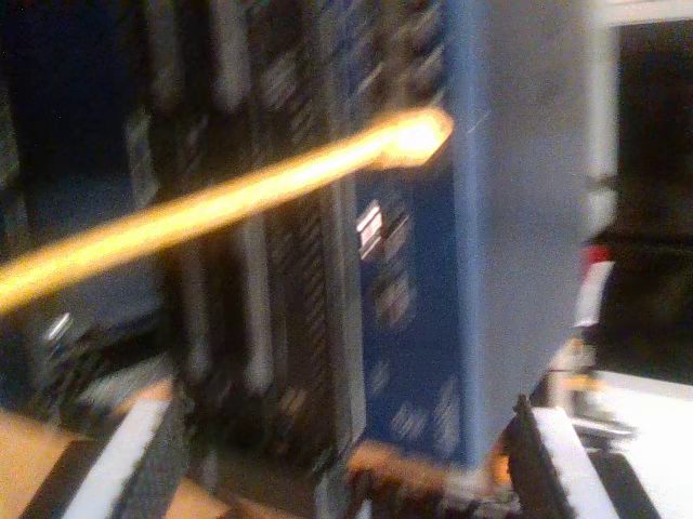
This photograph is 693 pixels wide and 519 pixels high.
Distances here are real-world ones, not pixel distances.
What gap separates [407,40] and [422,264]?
0.246 ft

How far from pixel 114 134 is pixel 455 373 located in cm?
21.8

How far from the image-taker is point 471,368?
0.232 m

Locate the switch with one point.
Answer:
[510,215]

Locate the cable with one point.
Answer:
(216, 207)

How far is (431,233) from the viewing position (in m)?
0.226

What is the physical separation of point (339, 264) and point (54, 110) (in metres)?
0.178

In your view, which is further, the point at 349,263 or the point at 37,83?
the point at 37,83

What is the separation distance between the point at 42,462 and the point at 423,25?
0.276 meters

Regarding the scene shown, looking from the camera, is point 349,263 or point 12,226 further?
point 12,226

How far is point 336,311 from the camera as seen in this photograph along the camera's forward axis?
22.8cm

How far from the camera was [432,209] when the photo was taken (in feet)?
0.734

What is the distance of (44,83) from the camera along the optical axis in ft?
1.012

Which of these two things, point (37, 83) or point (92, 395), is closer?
point (37, 83)

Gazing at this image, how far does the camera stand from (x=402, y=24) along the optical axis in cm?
21.7

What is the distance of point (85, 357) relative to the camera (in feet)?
1.140

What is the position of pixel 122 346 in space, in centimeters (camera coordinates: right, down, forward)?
(-12.9, 5.0, 36.8)

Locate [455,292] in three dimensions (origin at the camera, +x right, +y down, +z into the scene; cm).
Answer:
(3.5, 1.2, 22.6)

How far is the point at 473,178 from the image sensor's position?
21.5cm
